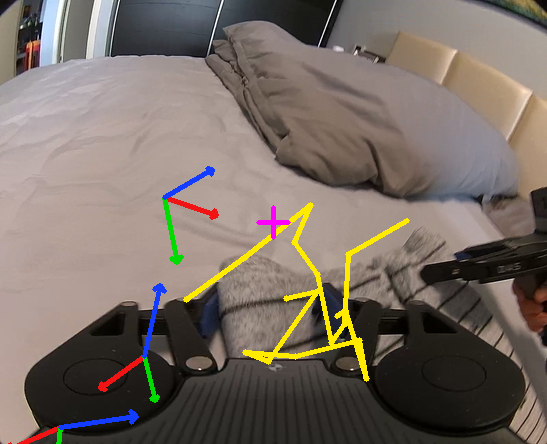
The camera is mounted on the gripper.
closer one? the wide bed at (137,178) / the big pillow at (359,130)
The wide bed
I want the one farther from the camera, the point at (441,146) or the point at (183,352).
The point at (441,146)
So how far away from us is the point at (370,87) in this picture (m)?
0.383 m
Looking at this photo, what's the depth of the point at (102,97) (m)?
0.351 m
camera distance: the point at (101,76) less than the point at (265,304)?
No
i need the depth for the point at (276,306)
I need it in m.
0.132 m
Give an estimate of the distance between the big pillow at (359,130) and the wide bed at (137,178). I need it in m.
0.294 m
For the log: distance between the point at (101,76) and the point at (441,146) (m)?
0.788 m
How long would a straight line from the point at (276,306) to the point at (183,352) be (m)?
0.073 m
